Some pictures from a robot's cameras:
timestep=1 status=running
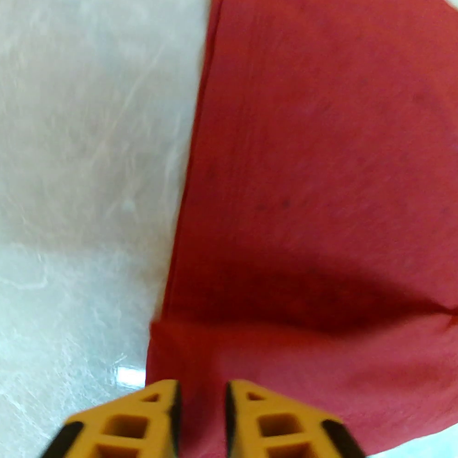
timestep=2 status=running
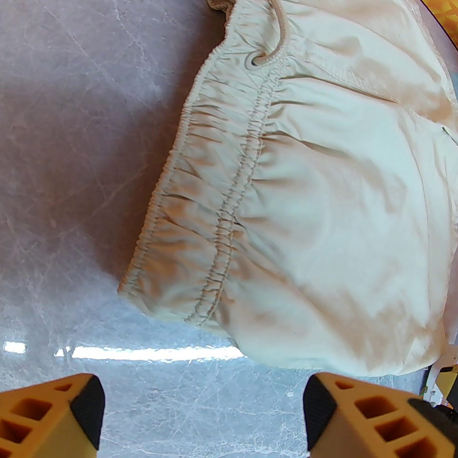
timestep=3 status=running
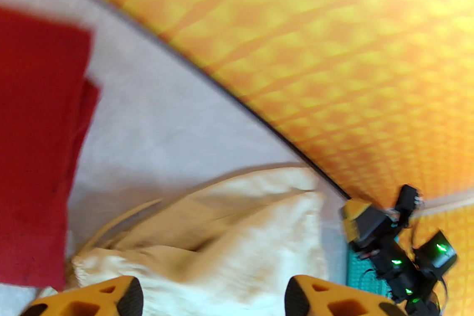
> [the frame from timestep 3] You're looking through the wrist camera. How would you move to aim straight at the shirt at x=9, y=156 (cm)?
left: 12.4; up: 0.7
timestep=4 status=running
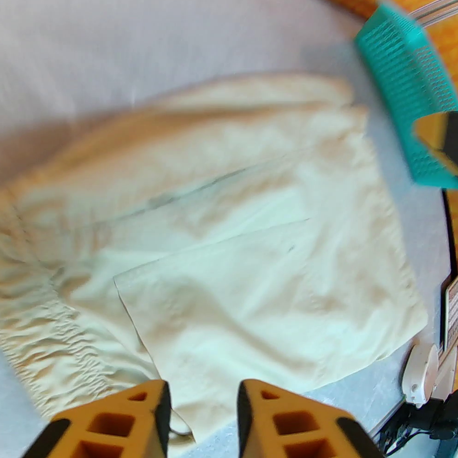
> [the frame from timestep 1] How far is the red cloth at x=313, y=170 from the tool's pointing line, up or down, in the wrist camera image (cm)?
up: 4.6
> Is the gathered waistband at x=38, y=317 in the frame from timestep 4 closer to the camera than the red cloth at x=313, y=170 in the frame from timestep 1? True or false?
false
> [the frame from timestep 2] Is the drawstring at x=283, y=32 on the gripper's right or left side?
right
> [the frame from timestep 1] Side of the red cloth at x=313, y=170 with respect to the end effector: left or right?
right
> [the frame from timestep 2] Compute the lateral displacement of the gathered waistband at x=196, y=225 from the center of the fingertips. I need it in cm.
right: 0.9
